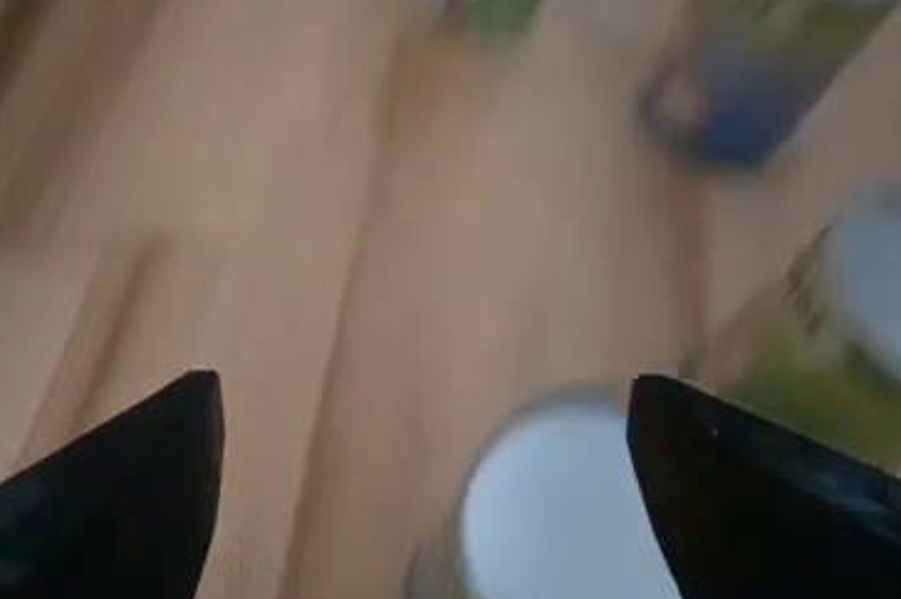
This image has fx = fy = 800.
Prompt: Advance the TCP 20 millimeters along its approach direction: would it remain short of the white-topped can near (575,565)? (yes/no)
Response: Yes.

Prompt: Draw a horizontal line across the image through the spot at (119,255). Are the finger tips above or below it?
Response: Below.

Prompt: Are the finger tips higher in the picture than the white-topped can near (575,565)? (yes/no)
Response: Yes.

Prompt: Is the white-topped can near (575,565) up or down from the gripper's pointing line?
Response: Down.

